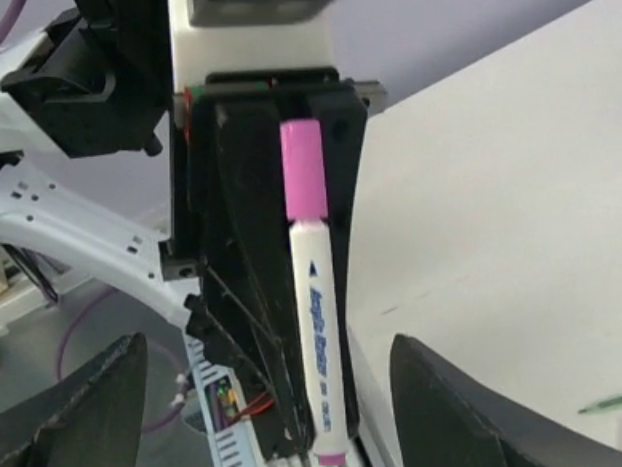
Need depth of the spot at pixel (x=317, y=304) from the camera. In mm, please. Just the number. 212
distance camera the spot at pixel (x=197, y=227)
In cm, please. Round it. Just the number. 25
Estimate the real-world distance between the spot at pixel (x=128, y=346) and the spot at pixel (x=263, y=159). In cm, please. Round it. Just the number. 10
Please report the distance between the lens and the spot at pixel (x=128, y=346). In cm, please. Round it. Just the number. 13
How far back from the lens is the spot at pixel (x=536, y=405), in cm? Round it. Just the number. 52
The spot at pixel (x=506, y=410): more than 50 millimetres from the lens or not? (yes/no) yes
